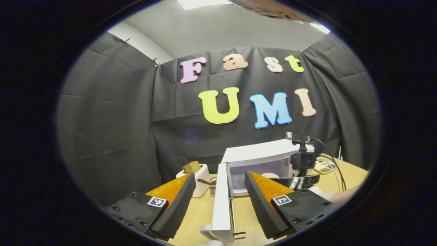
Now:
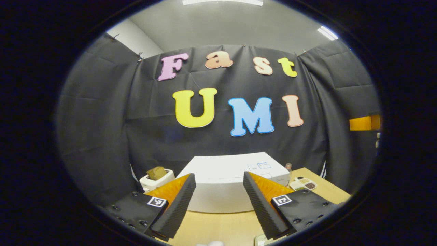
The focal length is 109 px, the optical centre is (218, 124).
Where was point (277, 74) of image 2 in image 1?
[287, 70]
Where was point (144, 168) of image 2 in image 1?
[172, 167]
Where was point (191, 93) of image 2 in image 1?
[215, 92]
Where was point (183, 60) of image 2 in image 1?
[201, 64]
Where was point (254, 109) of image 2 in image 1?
[273, 103]
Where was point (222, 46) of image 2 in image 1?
[234, 49]
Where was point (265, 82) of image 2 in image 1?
[278, 79]
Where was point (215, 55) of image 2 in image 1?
[231, 57]
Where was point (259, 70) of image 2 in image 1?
[271, 68]
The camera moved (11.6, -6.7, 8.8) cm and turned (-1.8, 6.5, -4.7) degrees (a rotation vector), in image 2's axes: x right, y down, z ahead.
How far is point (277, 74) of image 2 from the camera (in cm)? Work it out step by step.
Match in image 1: (287, 70)
Lens distortion: too large to triangulate
Depth ≈ 86.9 cm
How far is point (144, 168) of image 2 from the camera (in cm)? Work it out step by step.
Match in image 1: (172, 167)
Lens distortion: too large to triangulate
Depth ≈ 74.1 cm
